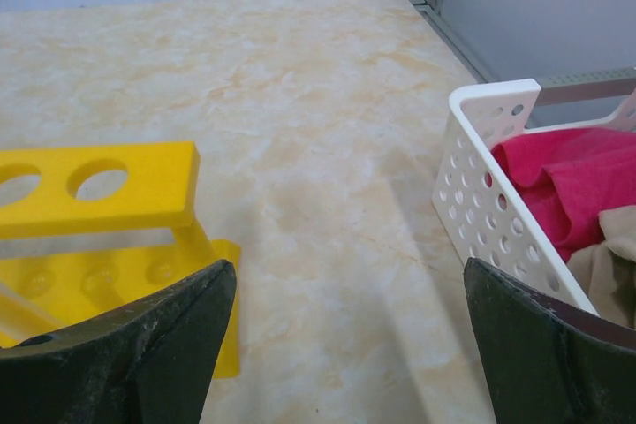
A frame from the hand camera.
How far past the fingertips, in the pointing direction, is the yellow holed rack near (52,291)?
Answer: 17 millimeters
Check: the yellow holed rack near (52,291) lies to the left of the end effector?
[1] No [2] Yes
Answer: [2] Yes
